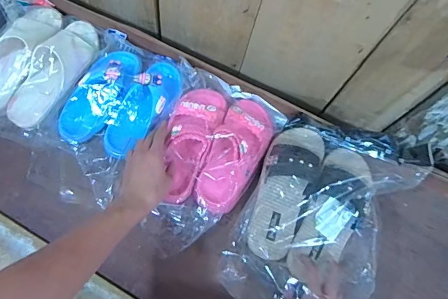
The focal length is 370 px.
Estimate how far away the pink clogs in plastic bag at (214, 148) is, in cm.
65.0
